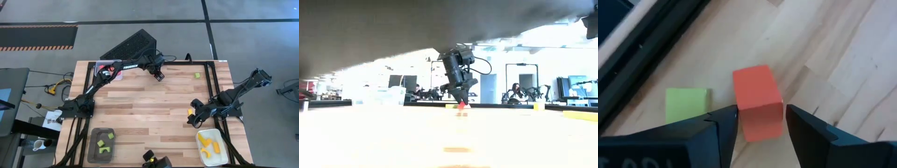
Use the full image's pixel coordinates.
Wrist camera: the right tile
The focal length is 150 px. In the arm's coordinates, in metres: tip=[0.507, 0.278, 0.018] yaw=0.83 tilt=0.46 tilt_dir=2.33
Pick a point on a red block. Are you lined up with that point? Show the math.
Red block: pixel (740, 112)
Spot straight below the gripper: (762, 112)
Error right in the image ≈ -0.016 m
Error up in the image ≈ 0.000 m
Image right, in the arm's axes = (cos(yaw), sin(yaw)) = (cos(0.83), sin(0.83)) = (0.675, 0.738)
Image up, in the arm's axes = (-sin(yaw), cos(yaw)) = (-0.738, 0.675)
Move = error right × image right + error up × image up = -0.016 × (0.675, 0.738) + 0.000 × (-0.738, 0.675) = (-0.011, -0.012) m
Target = tip + move = (0.507, 0.278) + (-0.011, -0.012) = (0.496, 0.266) m
Distance to move = √((-0.011)² + (-0.012)²) = 0.016 m
Lined up (within 0.02 m)? 0.016 < 0.02, so yes
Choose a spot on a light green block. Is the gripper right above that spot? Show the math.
Light green block: pixel (687, 105)
Spot straight below the gripper: (762, 112)
Error right in the image ≈ -0.054 m
Error up in the image ≈ 0.005 m
Image right, in the arm's axes = (cos(yaw), sin(yaw)) = (cos(0.83), sin(0.83)) = (0.675, 0.738)
Image up, in the arm's axes = (-sin(yaw), cos(yaw)) = (-0.738, 0.675)
Move = error right × image right + error up × image up = -0.054 × (0.675, 0.738) + 0.005 × (-0.738, 0.675) = (-0.040, -0.036) m
Target = tip + move = (0.507, 0.278) + (-0.040, -0.036) = (0.467, 0.242) m
Distance to move = √((-0.040)² + (-0.036)²) = 0.054 m
Lined up (within 0.02 m)? 0.054 ≥ 0.02, so no
